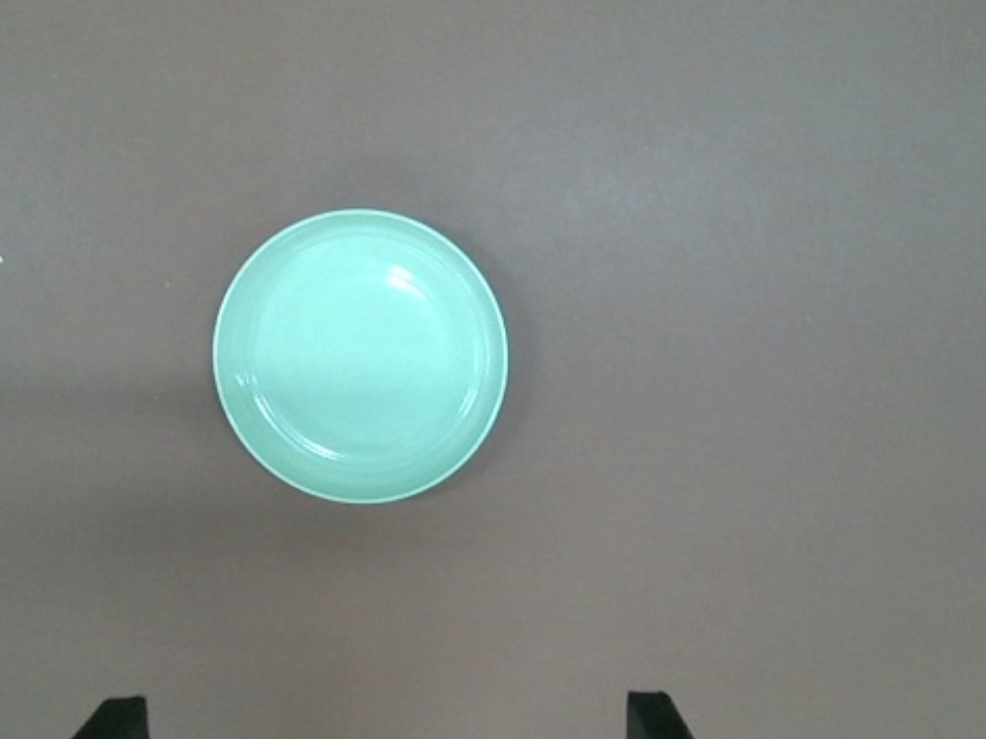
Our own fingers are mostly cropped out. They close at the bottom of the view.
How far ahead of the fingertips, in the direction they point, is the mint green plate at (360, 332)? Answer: I'd say 40.6 cm.
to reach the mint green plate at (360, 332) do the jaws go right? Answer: No.
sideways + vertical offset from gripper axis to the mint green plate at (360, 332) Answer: The gripper should go 4.1 cm left and 7.0 cm up.
